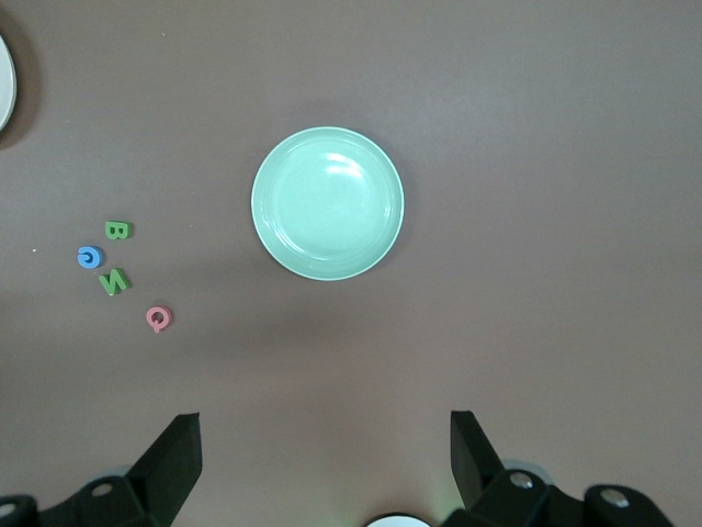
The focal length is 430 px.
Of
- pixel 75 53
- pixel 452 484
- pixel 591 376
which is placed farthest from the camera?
pixel 452 484

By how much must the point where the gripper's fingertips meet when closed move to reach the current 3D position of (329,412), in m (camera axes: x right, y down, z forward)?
(-0.025, 0.160, 0.472)

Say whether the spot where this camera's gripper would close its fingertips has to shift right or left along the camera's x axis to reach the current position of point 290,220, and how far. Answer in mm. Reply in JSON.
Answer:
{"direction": "left", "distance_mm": 75}

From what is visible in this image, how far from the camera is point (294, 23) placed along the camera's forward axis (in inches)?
20.91

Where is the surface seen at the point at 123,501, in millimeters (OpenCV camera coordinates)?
(-54, 55, 99)

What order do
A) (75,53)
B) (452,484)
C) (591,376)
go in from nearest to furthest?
(75,53), (591,376), (452,484)

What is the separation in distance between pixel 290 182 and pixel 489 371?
391 millimetres

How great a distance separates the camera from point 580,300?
0.59 m

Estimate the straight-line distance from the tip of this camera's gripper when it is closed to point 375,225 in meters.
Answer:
0.43

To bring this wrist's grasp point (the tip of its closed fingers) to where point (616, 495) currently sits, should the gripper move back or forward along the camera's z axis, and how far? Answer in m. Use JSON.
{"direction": "back", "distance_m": 0.069}

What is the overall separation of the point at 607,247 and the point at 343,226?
0.36 m

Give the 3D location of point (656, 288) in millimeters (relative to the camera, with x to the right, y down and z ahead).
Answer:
(425, 32, 589)

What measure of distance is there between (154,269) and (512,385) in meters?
0.54

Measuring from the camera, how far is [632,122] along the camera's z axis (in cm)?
54.6

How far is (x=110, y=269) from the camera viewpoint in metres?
0.60

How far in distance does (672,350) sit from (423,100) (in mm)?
504

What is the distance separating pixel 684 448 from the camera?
637mm

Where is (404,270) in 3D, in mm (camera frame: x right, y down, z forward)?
(70, 7, 591)

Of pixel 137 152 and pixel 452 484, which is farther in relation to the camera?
pixel 452 484

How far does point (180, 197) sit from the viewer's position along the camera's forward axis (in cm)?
57.5

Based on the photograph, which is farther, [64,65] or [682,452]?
[682,452]

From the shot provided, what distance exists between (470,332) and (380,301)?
0.449ft

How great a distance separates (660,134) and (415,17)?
0.35 meters

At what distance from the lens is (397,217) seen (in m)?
0.56

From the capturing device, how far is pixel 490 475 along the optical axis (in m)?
0.11

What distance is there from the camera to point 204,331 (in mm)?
613

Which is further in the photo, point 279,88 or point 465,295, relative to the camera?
point 465,295
